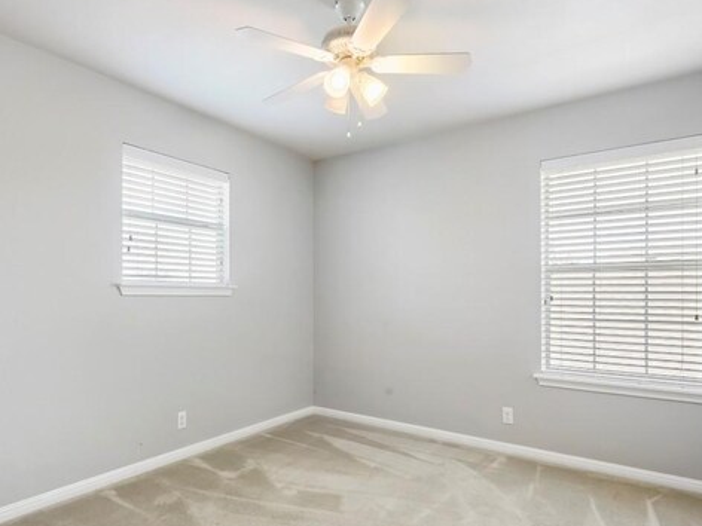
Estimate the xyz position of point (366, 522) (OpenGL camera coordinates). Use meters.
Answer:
(0.08, -1.40, -2.46)

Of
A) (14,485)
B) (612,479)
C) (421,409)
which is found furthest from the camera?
(421,409)

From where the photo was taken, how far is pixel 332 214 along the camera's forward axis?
4.67m

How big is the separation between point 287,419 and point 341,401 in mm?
557

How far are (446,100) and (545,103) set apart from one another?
730 mm

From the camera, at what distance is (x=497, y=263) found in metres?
3.78

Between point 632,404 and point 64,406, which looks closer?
point 64,406

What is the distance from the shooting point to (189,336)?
3404mm

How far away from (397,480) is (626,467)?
153 centimetres

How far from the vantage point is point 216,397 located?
3604 millimetres

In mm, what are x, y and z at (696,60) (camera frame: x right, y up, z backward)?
(2018, 1188, -2988)

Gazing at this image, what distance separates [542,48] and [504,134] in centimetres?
106

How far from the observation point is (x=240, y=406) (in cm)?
382

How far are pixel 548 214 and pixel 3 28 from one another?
12.0 ft

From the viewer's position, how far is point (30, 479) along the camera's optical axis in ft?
7.86

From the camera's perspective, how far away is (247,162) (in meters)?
4.02

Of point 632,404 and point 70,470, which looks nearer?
point 70,470

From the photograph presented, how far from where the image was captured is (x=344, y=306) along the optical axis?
4556 mm

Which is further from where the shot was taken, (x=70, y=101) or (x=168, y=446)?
(x=168, y=446)

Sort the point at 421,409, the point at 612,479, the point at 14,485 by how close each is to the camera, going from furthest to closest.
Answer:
the point at 421,409
the point at 612,479
the point at 14,485

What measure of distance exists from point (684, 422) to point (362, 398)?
94.6 inches

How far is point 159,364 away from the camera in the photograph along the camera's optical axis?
316 cm

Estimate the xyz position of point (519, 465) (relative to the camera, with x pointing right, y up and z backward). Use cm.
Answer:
(119, -145, -336)
